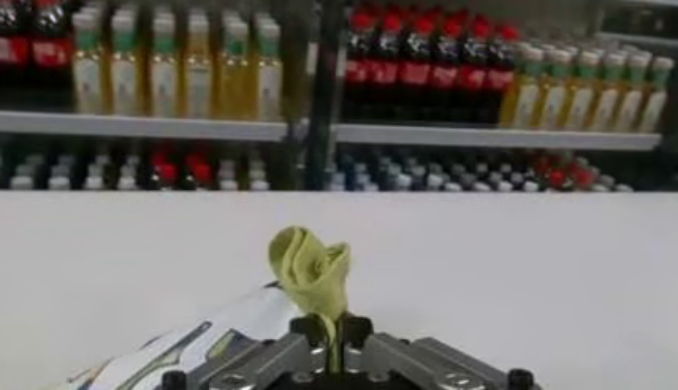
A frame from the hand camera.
Input: Compute the depth of the spot at pixel <314, 187> in camera coordinates.
(A) 111 centimetres
(B) 52 centimetres
Output: A
Input: closest to cam between the spot at pixel <642, 26> and the spot at pixel <358, 214>?
(A) the spot at pixel <642, 26>
(B) the spot at pixel <358, 214>
Output: B
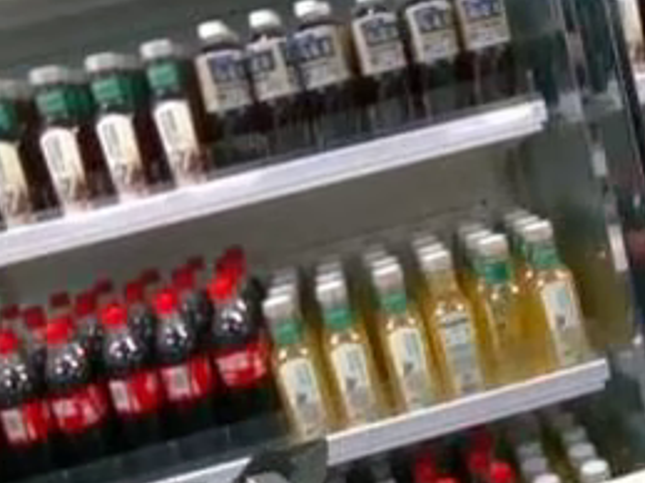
Input: Compute the depth of the spot at pixel <379, 252> in camera coordinates.
(A) 558 centimetres
(B) 1202 centimetres
(C) 120 centimetres
(D) 259 centimetres
Output: C
Input: closest to cam between the spot at pixel <516, 168> and the spot at pixel <215, 41>?
(A) the spot at pixel <215, 41>
(B) the spot at pixel <516, 168>
Output: A
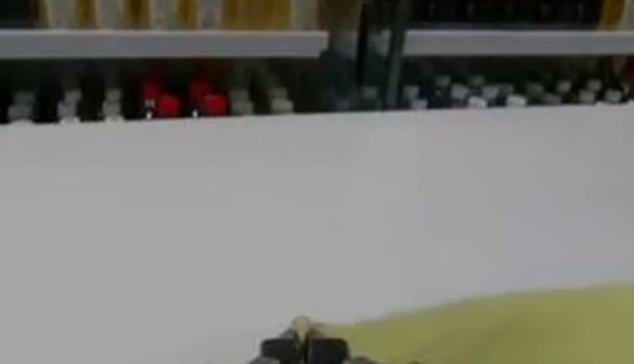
Input: Compute the depth of the spot at pixel <235, 122> in camera coordinates.
(A) 14 centimetres
(B) 45 centimetres
(C) 25 centimetres
Output: B
Input: closest to cam between the spot at pixel <584, 19> and the spot at pixel <407, 246>?
(A) the spot at pixel <407, 246>
(B) the spot at pixel <584, 19>
Output: A
